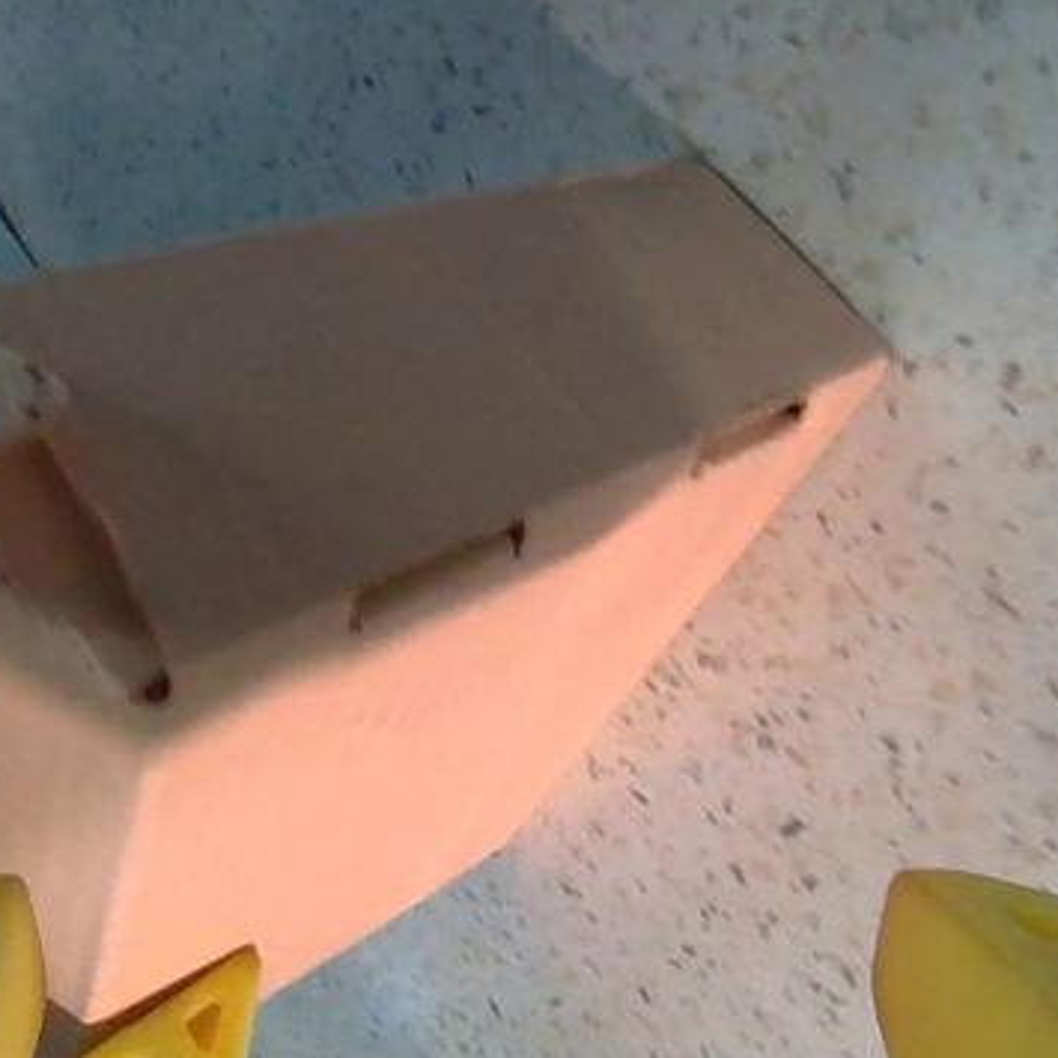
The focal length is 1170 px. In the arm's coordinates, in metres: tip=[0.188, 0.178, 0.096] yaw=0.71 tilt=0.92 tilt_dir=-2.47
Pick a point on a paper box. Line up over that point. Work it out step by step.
Paper box: at (207, 603)
Where the gripper would land: (1026, 603)
Error right in the image ≈ -0.022 m
Error up in the image ≈ 0.024 m
Image right, in the arm's axes = (cos(yaw), sin(yaw)) = (cos(0.71), sin(0.71)) = (0.758, 0.652)
Image up, in the arm's axes = (-sin(yaw), cos(yaw)) = (-0.652, 0.758)
Move = error right × image right + error up × image up = -0.022 × (0.758, 0.652) + 0.024 × (-0.652, 0.758) = (-0.032, 0.004) m
Target = tip + move = (0.188, 0.178) + (-0.032, 0.004) = (0.156, 0.182) m
Length of the move = √((-0.032)² + 0.004²) = 0.032 m
Lined up before moving (within 0.02 m)? 0.032 ≥ 0.02, so no
